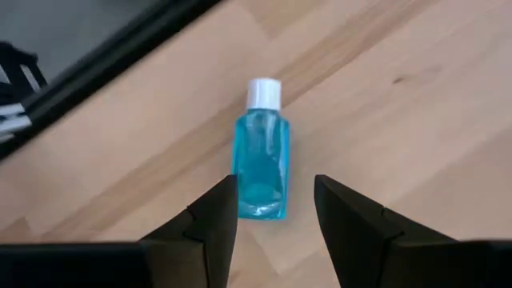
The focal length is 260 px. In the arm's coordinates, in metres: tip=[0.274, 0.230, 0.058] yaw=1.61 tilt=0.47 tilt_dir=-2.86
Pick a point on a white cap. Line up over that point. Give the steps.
White cap: at (264, 94)
Spot straight below the gripper: (282, 179)
Error right in the image ≈ -0.012 m
Error up in the image ≈ 0.055 m
Image right, in the arm's axes = (cos(yaw), sin(yaw)) = (cos(1.61), sin(1.61)) = (-0.039, 0.999)
Image up, in the arm's axes = (-sin(yaw), cos(yaw)) = (-0.999, -0.039)
Move = error right × image right + error up × image up = -0.012 × (-0.039, 0.999) + 0.055 × (-0.999, -0.039) = (-0.054, -0.014) m
New position = tip + move = (0.274, 0.230) + (-0.054, -0.014) = (0.220, 0.216) m
Length of the move = √((-0.054)² + (-0.014)²) = 0.056 m
Lined up before moving (within 0.02 m)? 0.056 ≥ 0.02, so no
